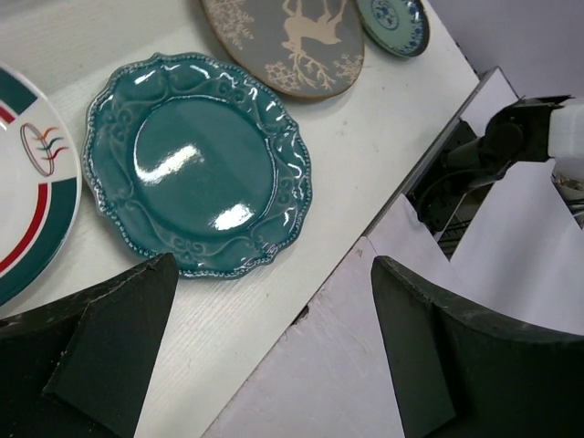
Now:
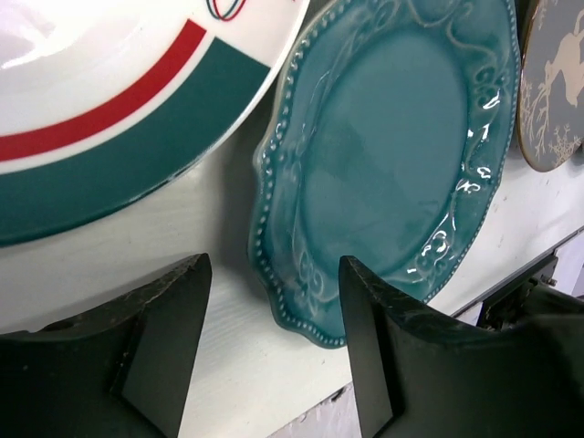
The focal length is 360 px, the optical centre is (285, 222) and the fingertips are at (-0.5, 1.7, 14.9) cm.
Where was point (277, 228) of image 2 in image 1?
[139, 234]
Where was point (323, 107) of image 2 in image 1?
[130, 171]
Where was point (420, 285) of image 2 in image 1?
[287, 212]
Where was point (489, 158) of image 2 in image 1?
[273, 118]
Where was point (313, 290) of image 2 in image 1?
[196, 252]
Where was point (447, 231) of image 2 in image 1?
[286, 173]
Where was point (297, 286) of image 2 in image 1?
[178, 254]
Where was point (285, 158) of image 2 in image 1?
[115, 203]
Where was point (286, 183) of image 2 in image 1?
[126, 213]
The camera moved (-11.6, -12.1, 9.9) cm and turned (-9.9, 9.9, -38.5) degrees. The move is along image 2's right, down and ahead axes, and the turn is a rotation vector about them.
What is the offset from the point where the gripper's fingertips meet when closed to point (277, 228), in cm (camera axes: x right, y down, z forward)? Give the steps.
In image 1: (139, 234)
Lens distortion: small
With the camera's turn undone = (139, 234) rotated by (9.9, -9.9, 38.5) degrees = (108, 47)
Shift in y = 47 - 228 = -181 px
Pixels from centre = 47 - 222 = -175 px
Depth = (focal length · move down - pixels from centre · move ahead) / shift = (360 · (-12.1) - (-175) · 9.9) / (-181) = (-4356 - (-1732.5)) / (-181) = -2623.5 / (-181) = 14.5 cm
Right of the camera = (x - centre x) · depth / focal length = (277 - 285) · 14.5 / 360 = -0.3 cm
Down from the camera = (y - centre y) · depth / focal length = (228 - 222) · 14.5 / 360 = 0.2 cm
From the fingertips = (right, down, depth) - fingertips = (-0.3, 0.2, 14.5) - (-0.5, 1.7, 14.9) = (0.2, -1.5, -0.4) cm
Would the fingertips close on that exact spot? maybe
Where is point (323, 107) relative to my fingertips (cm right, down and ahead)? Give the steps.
In image 1: (130, 171)
Lens distortion: small
With the camera's turn undone = (130, 171) rotated by (9.9, -9.9, 38.5) degrees = (141, -20)
Shift in x = 141 - 323 = -182 px
Pixels from centre = 141 - 285 = -144 px
Depth = (focal length · move right - pixels from centre · move ahead) / shift = (360 · (-11.6) - (-144) · 9.9) / (-182) = (-4176 - (-1425.6)) / (-182) = -2750.4 / (-182) = 15.1 cm
Right of the camera = (x - centre x) · depth / focal length = (323 - 285) · 15.1 / 360 = 1.6 cm
Down from the camera = (y - centre y) · depth / focal length = (107 - 222) · 15.1 / 360 = -4.8 cm
From the fingertips = (right, down, depth) - fingertips = (1.6, -4.8, 15.1) - (-0.5, 1.7, 14.9) = (2.1, -6.5, 0.2) cm
Would the fingertips close on that exact spot? no
